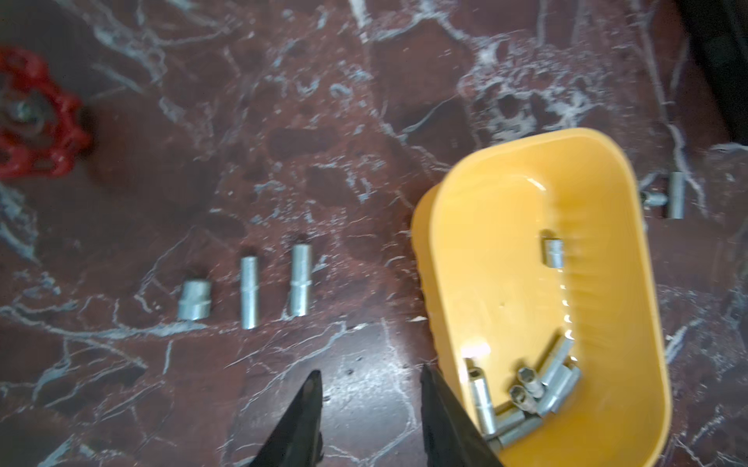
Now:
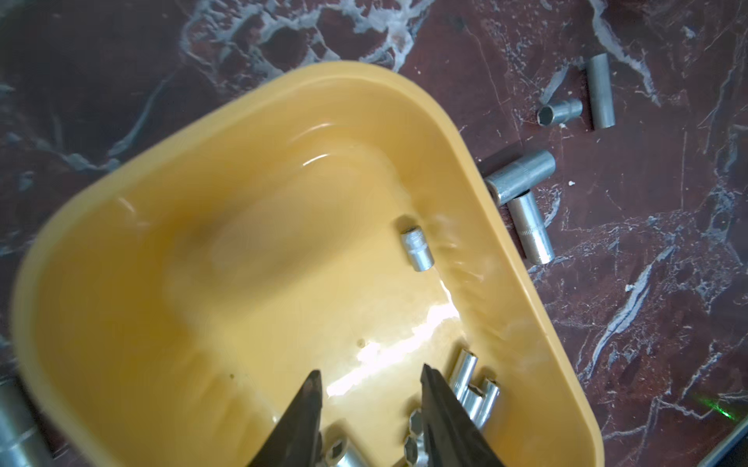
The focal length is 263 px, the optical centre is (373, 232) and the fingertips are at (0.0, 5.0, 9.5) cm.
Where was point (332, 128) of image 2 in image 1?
[540, 161]
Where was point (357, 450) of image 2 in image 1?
[485, 380]
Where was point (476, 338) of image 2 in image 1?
[574, 331]
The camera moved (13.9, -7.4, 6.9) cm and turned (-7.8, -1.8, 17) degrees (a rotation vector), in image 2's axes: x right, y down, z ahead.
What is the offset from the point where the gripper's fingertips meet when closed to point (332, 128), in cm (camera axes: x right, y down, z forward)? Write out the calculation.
Same point in image 1: (540, 161)
Lens distortion: small
With the camera's turn undone = (540, 161) rotated by (7.8, 1.8, -17) degrees = (526, 67)
Shift in x = 526 - 332 = 194 px
Pixels from centre = 526 - 373 = 153 px
Depth = (focal length × move right - pixels from centre × move ahead) / shift = (263 × 13.9 - 153 × 6.9) / 194 = (3655.7 - 1055.7) / 194 = 2600 / 194 = 13.4 cm
Right of the camera ≈ -2.1 cm
Down from the camera ≈ -5.0 cm
Offset = (right, down, depth) - fingertips = (-2.1, -5.0, 13.4) - (0.0, 5.0, 9.5) = (-2.1, -10.0, 3.9) cm
Between the fingers? no
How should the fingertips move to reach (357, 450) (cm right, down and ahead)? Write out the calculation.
Same point in image 1: (485, 380)
Lens distortion: small
With the camera's turn undone = (485, 380) rotated by (7.8, 1.8, -17) degrees = (520, 301)
Shift in x = 520 - 357 = 163 px
Pixels from centre = 520 - 373 = 147 px
Depth = (focal length × move right - pixels from centre × move ahead) / shift = (263 × 13.9 - 147 × 6.9) / 163 = (3655.7 - 1014.3) / 163 = 2641.4 / 163 = 16.2 cm
Right of the camera ≈ -1.0 cm
Down from the camera ≈ 12.6 cm
Offset = (right, down, depth) - fingertips = (-1.0, 12.6, 16.2) - (0.0, 5.0, 9.5) = (-1.0, 7.6, 6.7) cm
Between the fingers? no
